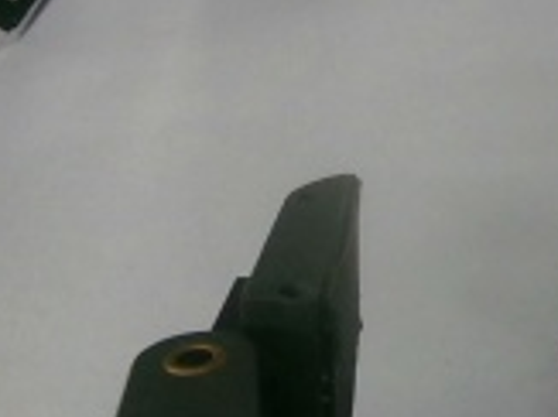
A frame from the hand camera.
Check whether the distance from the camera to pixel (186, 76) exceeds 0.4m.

no

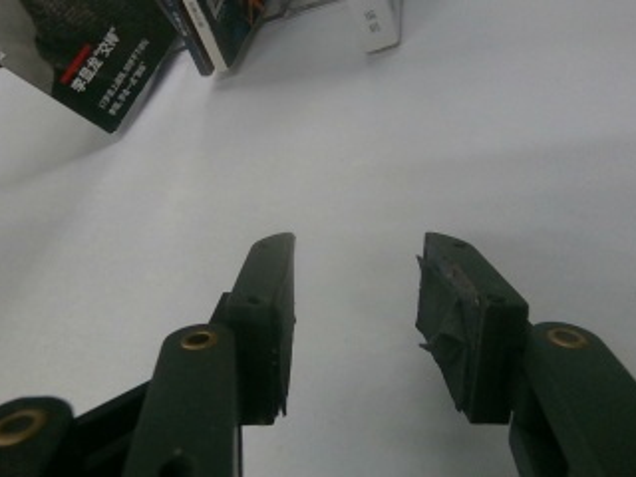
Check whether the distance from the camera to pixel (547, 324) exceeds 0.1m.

no

